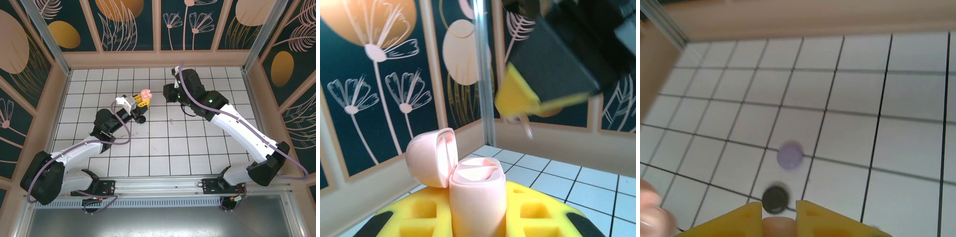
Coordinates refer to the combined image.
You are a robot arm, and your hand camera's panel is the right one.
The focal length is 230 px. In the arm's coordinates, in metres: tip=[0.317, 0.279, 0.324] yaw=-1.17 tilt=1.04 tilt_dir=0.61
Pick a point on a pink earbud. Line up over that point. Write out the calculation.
Pink earbud: at (778, 235)
Where the gripper would land: (779, 214)
Offset right in the image ≈ 0.000 m
Offset up in the image ≈ -0.009 m
Image right, in the arm's axes = (cos(yaw), sin(yaw)) = (cos(-1.17), sin(-1.17)) = (0.390, -0.921)
Image up, in the arm's axes = (-sin(yaw), cos(yaw)) = (0.921, 0.390)
Move = offset right * image right + offset up * image up = 0.000 * (0.390, -0.921) + (-0.009) * (0.921, 0.390) = (-0.008, -0.004) m
New position = tip + move = (0.317, 0.279) + (-0.008, -0.004) = (0.309, 0.275) m
Length of the move = sqrt((-0.008)^2 + (-0.004)^2) = 0.009 m
Already lined up (within 0.02 m)? 0.009 < 0.02, so yes
